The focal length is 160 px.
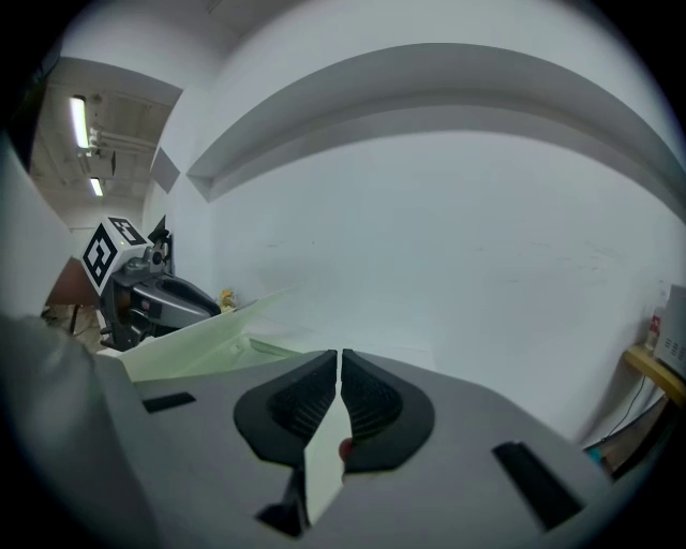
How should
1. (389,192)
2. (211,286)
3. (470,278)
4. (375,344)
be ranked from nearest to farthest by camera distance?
(470,278)
(389,192)
(375,344)
(211,286)

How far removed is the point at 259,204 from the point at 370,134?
450 mm

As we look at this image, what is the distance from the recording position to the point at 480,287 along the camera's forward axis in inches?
12.14

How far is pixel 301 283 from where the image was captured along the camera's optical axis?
1.645 ft

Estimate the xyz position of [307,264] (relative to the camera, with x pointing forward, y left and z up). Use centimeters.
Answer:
(48.6, 11.6, 2.3)

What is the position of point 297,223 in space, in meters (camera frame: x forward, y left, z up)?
(0.486, 0.150, 0.152)

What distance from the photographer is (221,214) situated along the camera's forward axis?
26.55 inches

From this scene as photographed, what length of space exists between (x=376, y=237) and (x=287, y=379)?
0.372 m

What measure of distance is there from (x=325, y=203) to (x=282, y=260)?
0.235 m

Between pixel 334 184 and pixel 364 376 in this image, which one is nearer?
pixel 364 376

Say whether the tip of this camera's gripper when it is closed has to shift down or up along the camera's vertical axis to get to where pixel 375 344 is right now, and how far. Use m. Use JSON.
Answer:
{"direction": "down", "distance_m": 0.149}

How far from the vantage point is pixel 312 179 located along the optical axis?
45.0cm

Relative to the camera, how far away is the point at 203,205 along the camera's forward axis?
706mm

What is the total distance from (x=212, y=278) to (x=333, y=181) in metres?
0.829

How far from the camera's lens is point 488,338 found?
1.002 feet

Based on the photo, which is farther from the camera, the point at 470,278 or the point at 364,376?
the point at 470,278

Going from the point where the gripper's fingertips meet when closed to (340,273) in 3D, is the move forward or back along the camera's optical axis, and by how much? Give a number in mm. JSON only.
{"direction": "forward", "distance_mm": 338}

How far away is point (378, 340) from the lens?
41.8cm

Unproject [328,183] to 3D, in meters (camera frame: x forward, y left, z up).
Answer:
(0.430, 0.048, 0.253)

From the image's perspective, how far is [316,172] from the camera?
441mm

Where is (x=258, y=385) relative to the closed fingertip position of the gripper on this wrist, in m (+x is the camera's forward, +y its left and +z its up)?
(-0.051, 0.029, 0.005)

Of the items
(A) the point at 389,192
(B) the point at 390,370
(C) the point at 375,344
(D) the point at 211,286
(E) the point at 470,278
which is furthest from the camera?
(D) the point at 211,286

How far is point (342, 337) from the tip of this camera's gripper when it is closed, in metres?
0.382

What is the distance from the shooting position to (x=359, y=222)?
1.338 feet

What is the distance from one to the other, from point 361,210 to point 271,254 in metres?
0.348

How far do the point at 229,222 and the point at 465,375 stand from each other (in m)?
1.044

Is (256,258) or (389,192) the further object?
(256,258)
